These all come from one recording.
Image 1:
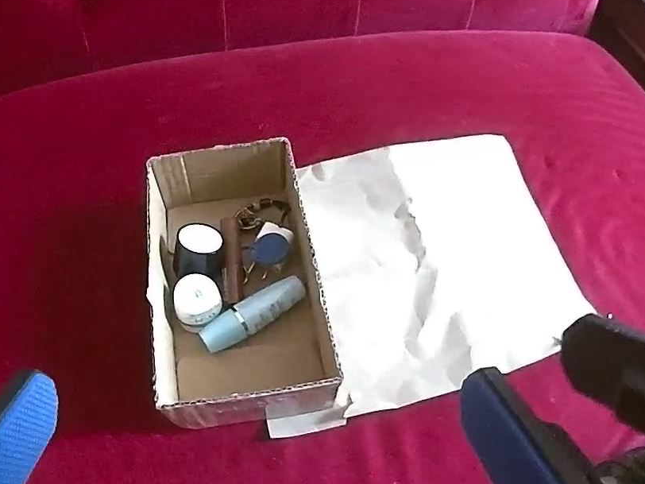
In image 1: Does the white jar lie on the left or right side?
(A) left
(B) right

A

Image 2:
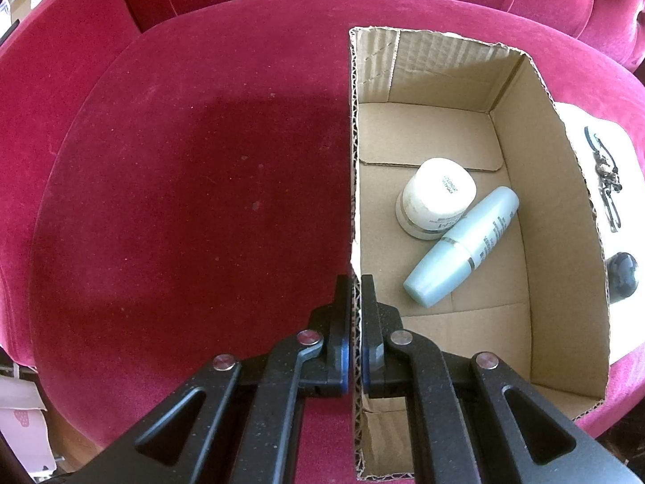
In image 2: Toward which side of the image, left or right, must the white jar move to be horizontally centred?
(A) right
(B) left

B

